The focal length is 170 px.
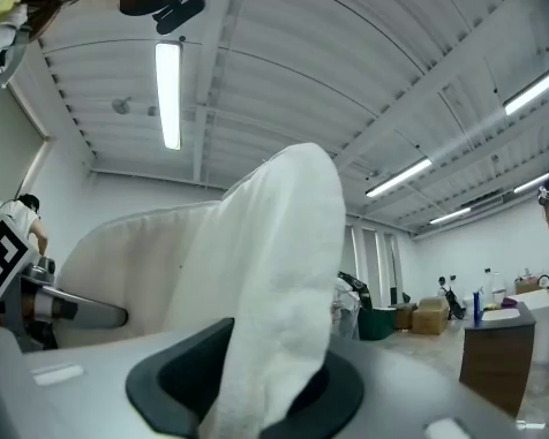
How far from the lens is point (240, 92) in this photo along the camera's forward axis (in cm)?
158.6

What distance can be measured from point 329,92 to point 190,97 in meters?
1.443

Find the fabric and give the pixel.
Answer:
(269, 325)

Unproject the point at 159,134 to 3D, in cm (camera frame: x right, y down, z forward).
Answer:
(-149.3, -118.8, 193.1)

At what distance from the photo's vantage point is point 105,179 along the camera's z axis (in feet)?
7.010

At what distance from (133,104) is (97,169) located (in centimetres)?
152.9

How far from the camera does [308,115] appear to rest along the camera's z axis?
1.894m

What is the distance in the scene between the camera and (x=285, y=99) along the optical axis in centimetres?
169.8

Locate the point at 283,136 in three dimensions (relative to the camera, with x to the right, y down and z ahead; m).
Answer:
(0.129, -1.080, 2.193)

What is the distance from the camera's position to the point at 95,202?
6.392 feet

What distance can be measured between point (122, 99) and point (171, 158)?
52.20 inches

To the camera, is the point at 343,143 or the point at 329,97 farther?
the point at 343,143

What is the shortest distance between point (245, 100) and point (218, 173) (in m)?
1.426

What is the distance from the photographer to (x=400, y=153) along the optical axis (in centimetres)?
235.9

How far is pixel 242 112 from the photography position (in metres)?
1.822

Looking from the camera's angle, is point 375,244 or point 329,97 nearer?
point 329,97

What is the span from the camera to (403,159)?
2475 millimetres

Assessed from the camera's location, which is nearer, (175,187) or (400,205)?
(175,187)
